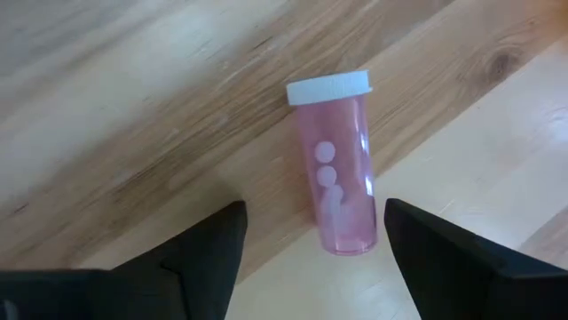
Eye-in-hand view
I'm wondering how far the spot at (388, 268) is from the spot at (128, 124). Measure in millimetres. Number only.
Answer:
121
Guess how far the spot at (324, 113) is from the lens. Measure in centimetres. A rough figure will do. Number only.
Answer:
9
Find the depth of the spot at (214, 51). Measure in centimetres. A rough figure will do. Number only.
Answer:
9
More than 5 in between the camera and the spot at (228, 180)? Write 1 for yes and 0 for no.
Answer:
0
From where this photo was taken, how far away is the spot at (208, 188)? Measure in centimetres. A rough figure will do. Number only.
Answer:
10
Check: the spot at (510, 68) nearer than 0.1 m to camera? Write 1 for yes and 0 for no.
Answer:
0
